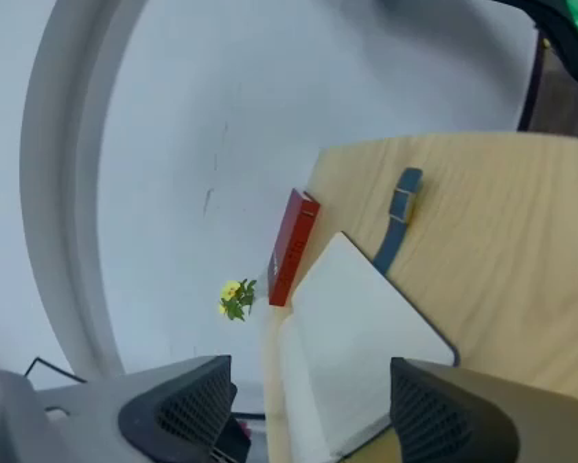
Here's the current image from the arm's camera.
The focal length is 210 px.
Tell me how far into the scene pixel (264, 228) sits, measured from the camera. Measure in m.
Pixel (264, 228) sits about 0.564 m away.
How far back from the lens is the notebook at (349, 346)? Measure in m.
Maybe 0.157 m.
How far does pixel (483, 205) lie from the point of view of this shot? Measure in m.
0.092 m.
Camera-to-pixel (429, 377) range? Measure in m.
Looks like 0.053 m.
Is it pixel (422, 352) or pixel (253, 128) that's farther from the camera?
Pixel (253, 128) sits farther back.
